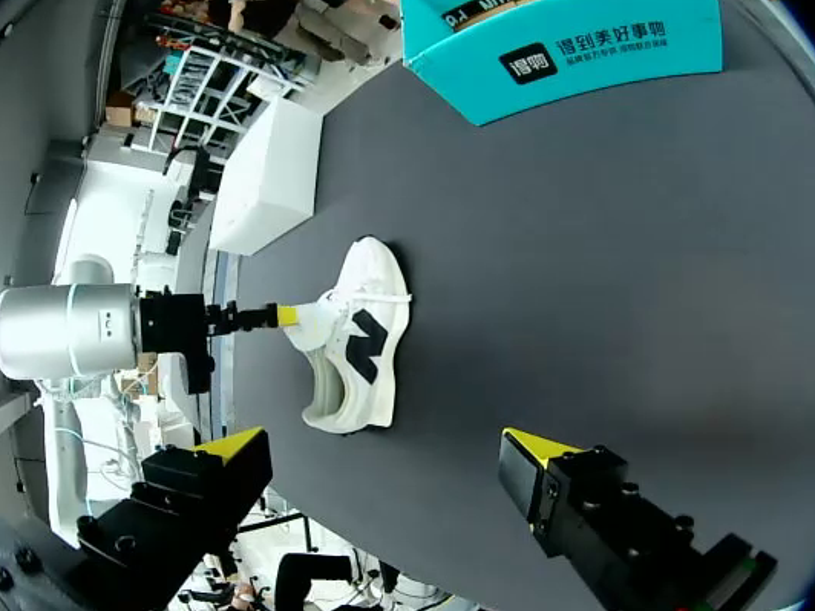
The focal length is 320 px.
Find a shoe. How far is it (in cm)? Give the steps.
Pixel: (348, 334)
Endpoints: (329, 430), (361, 240)
Size in the image = sqrt((361 - 329)^2 + (430 - 240)^2) = 193 px
True size: about 27.5 cm
Distance from the camera = focal length * true size / size in the image = 320 * 27.5 / 193 = 45.6 cm
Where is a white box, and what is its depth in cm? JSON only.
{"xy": [265, 196], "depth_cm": 59.1}
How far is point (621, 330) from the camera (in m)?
0.26
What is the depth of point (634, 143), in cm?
24.0
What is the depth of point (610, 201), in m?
0.27
